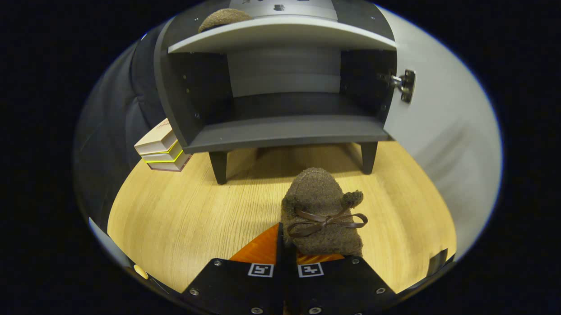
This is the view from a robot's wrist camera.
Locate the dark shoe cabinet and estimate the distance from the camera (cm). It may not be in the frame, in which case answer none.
(x=281, y=132), 18.7 cm
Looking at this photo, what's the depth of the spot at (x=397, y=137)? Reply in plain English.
It's 15.7 cm away.
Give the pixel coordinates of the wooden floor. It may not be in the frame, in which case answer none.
(x=182, y=213)
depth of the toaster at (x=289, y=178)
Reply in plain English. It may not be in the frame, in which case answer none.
none
